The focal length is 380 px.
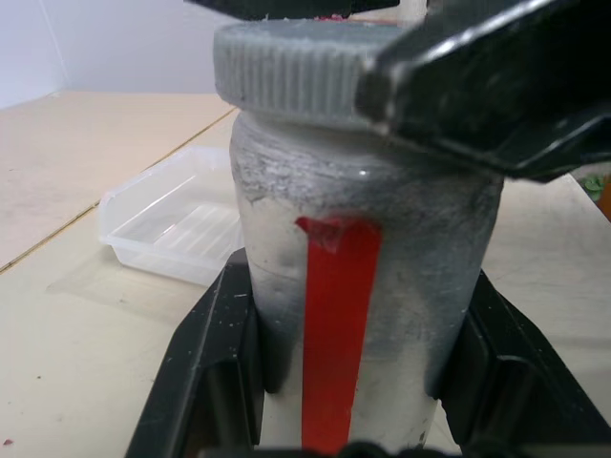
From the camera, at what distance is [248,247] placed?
2.52 inches

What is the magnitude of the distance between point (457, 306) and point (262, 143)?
41 mm

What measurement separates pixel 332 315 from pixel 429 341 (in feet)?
0.058

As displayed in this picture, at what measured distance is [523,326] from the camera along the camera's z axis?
0.065 meters

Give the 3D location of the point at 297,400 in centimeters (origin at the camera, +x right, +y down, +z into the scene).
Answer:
(-0.2, 3.2, 7.1)

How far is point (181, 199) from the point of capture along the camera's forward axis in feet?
1.011

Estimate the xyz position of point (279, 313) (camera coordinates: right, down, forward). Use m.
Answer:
(-0.004, 0.014, 0.063)

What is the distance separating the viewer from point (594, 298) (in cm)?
20.8

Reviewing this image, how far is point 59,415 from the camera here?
15.5cm

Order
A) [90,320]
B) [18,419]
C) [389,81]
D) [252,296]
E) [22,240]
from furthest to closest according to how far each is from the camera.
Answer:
[22,240] → [90,320] → [18,419] → [252,296] → [389,81]

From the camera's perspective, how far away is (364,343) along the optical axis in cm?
6.1

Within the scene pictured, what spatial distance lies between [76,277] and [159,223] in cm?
6.6

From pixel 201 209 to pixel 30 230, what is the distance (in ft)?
0.429

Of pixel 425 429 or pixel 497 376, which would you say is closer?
pixel 497 376

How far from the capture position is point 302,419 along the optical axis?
0.241 ft

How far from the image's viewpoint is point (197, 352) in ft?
0.199

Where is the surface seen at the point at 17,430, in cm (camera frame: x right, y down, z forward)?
(-11.5, 8.1, 15.0)

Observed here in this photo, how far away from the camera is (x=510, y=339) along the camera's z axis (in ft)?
0.203

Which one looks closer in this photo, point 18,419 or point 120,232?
point 18,419

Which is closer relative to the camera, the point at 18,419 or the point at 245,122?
the point at 245,122

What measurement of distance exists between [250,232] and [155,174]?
24.5 cm

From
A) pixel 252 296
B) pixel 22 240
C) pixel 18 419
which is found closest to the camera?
pixel 252 296
